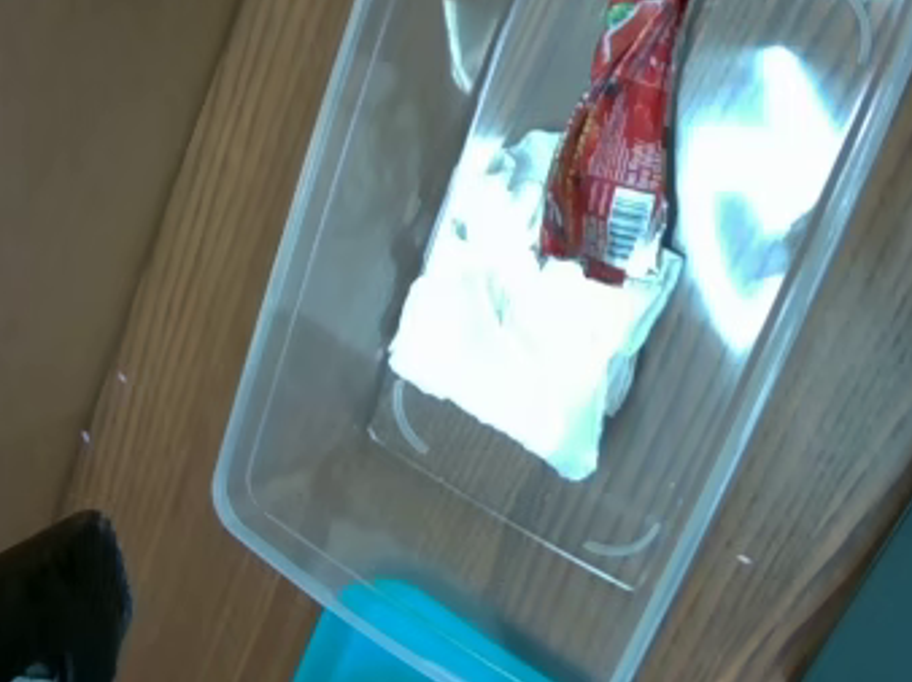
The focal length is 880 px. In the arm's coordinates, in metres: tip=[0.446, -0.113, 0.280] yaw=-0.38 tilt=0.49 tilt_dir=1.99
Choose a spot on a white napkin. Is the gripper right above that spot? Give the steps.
White napkin: at (522, 338)
Spot straight below the gripper: (796, 267)
Error right in the image ≈ -0.120 m
Error up in the image ≈ -0.038 m
Image right, in the arm's axes = (cos(yaw), sin(yaw)) = (cos(-0.38), sin(-0.38)) = (0.929, -0.371)
Image up, in the arm's axes = (-sin(yaw), cos(yaw)) = (0.371, 0.929)
Move = error right · image right + error up · image up = -0.120 · (0.929, -0.371) + (-0.038) · (0.371, 0.929) = (-0.126, 0.009) m
New position = tip + move = (0.446, -0.113) + (-0.126, 0.009) = (0.320, -0.104) m
Distance to move = √((-0.126)² + 0.009²) = 0.126 m
Lined up (within 0.02 m)? 0.126 ≥ 0.02, so no
